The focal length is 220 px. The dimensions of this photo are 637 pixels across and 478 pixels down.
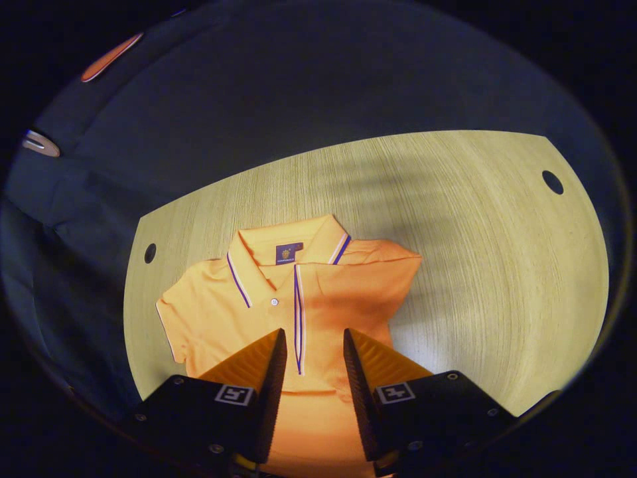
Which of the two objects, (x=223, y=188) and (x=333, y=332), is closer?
(x=333, y=332)

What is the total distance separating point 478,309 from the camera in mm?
167

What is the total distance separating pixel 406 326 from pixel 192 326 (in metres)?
0.288

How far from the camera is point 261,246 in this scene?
0.286m

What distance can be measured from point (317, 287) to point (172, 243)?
309 millimetres

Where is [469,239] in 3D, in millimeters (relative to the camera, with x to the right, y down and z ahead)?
(175, 0, 203)

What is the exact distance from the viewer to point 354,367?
0.094 metres

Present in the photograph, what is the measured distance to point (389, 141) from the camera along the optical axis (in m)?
0.306

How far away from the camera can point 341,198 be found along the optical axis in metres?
0.284

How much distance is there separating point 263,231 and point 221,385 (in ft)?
0.783

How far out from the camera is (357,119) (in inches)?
10.61

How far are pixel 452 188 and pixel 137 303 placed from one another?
613mm

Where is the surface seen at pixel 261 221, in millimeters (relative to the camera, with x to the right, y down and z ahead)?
(-83, -30, 305)

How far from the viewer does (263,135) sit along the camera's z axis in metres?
0.287

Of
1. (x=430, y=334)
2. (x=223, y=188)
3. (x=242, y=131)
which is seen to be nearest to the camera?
(x=430, y=334)

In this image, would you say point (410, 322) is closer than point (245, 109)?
Yes

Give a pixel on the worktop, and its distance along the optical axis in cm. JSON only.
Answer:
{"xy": [480, 265], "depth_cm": 18.6}

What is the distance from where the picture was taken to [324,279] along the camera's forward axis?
235 millimetres
